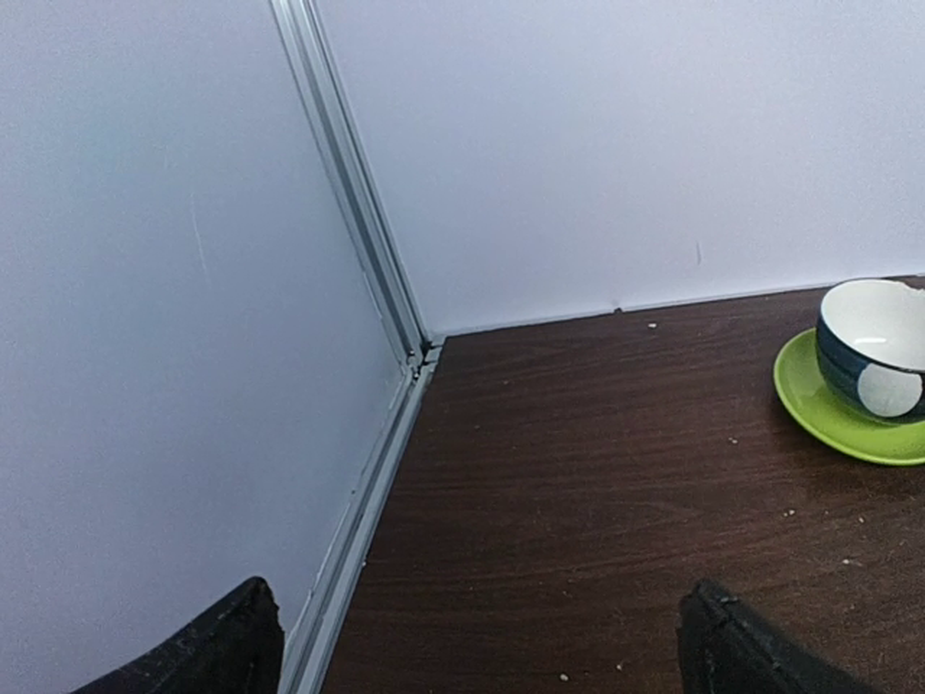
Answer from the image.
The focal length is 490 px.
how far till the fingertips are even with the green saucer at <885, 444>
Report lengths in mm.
Close to 125mm.
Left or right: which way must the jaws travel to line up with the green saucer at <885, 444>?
Right, I think.
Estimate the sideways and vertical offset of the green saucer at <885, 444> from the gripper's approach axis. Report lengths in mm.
It's 256mm right and 54mm down.
